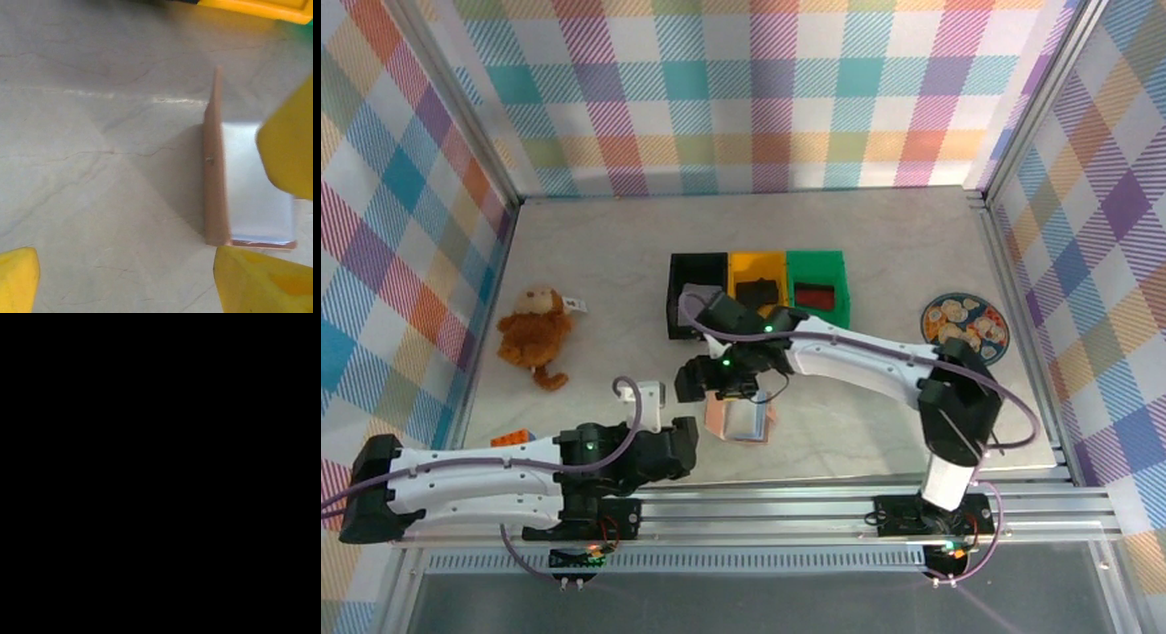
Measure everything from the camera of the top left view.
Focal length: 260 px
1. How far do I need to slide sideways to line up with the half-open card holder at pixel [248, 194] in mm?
98 mm to the right
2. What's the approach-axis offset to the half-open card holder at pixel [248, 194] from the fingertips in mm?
Approximately 106 mm
